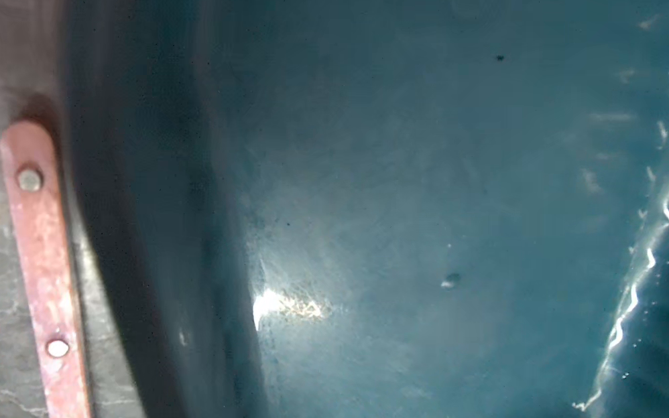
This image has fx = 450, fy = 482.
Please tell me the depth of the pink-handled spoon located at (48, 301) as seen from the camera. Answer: It's 10.4 centimetres away.
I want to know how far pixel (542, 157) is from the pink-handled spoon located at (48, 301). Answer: Best guess: 13.6 centimetres.
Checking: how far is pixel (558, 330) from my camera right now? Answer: Roughly 16.6 centimetres from the viewpoint.
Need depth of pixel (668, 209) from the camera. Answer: Roughly 15.7 centimetres from the viewpoint.
